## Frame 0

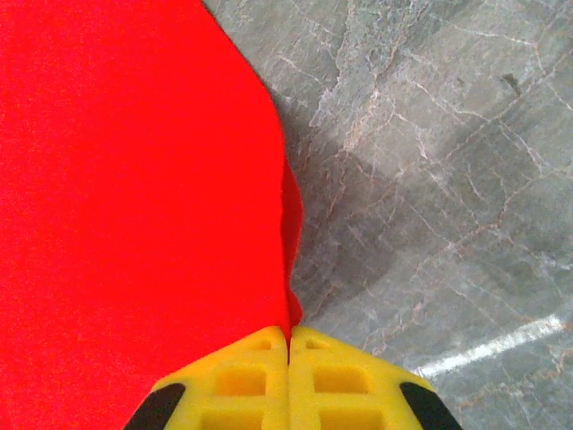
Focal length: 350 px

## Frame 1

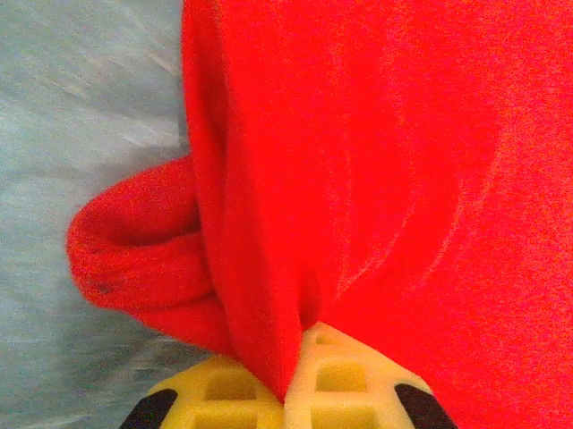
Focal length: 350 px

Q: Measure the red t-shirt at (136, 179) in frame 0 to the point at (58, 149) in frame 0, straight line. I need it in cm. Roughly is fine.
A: 7 cm
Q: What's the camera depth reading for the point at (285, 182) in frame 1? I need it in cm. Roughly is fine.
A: 9 cm
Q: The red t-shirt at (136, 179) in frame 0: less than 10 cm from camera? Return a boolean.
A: False
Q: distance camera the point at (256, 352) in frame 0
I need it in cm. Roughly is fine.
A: 8 cm
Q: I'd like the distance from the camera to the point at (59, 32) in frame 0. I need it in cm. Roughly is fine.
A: 22 cm
